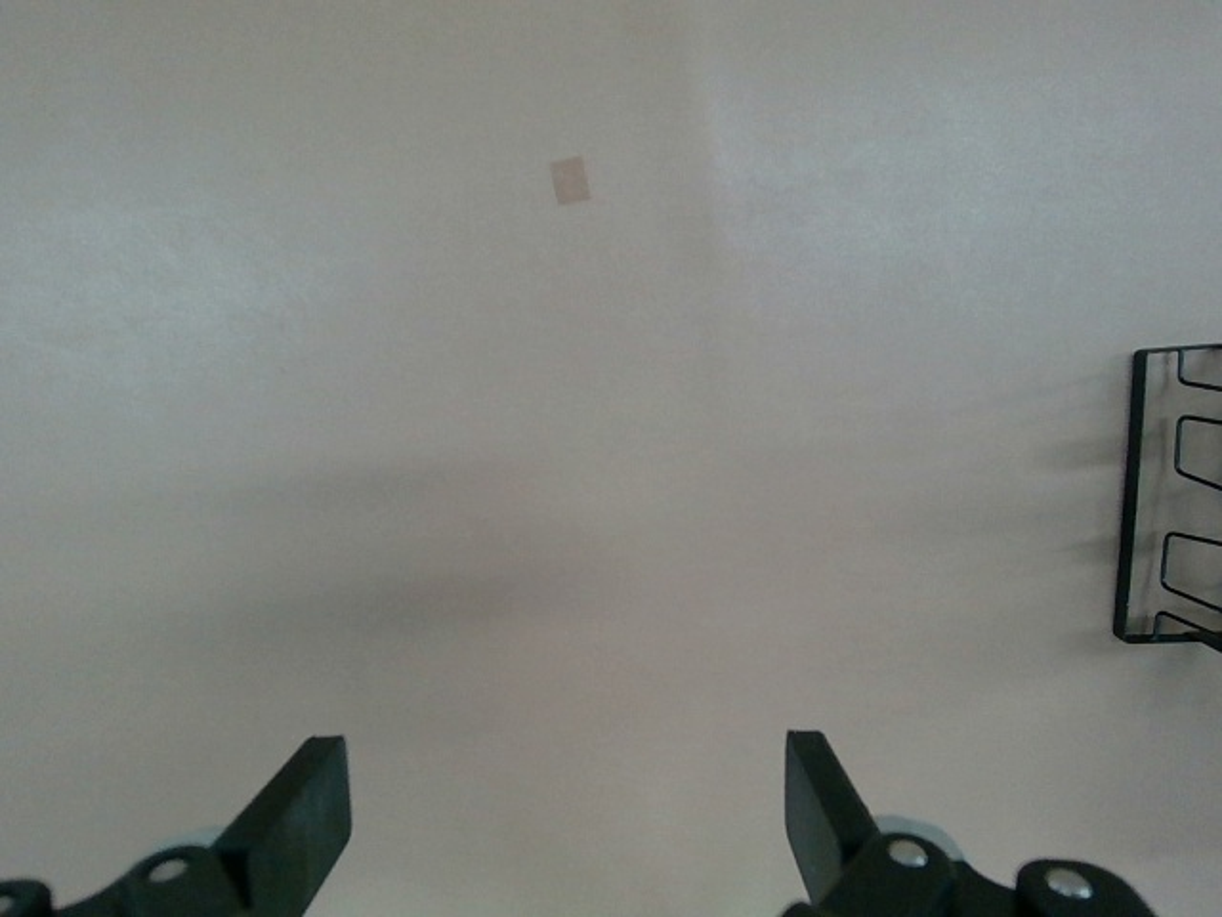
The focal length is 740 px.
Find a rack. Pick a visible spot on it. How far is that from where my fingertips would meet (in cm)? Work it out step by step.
Where the fingertips would meet: pixel (570, 746), depth ≈ 16.4 cm
Rack: pixel (1169, 572), depth ≈ 56.6 cm
Ahead = object depth - fingertip depth = 56.6 - 16.4 = 40.2 cm
Right of the fingertips ≈ 43.7 cm
Down from the fingertips ≈ 1.9 cm
Total distance = √(ahead² + right² + down²) = √(40.2² + 43.7² + 1.9²) = 59.4 cm
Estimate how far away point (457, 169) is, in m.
0.518
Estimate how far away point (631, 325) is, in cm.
53.7
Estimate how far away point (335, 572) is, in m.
0.577
